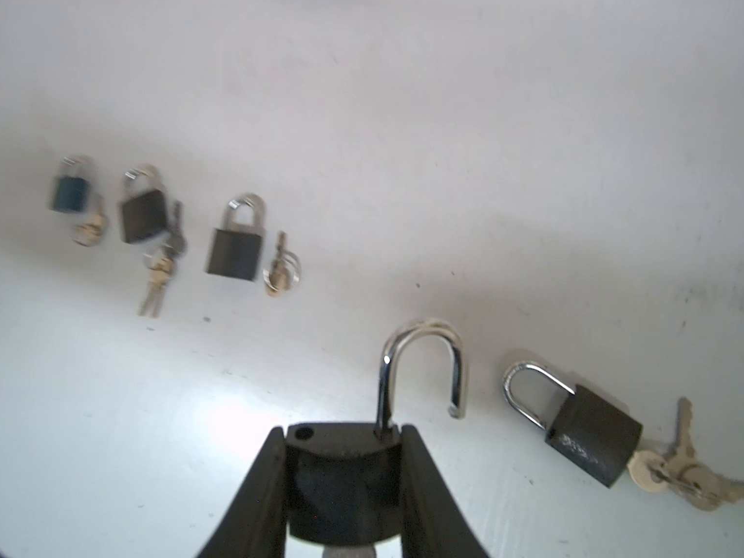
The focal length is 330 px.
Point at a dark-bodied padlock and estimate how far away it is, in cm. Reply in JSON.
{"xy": [594, 432], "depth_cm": 15.1}
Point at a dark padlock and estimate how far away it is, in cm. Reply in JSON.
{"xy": [143, 209], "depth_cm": 23.1}
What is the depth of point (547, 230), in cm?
18.2
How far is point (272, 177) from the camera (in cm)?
22.5
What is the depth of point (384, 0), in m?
0.229
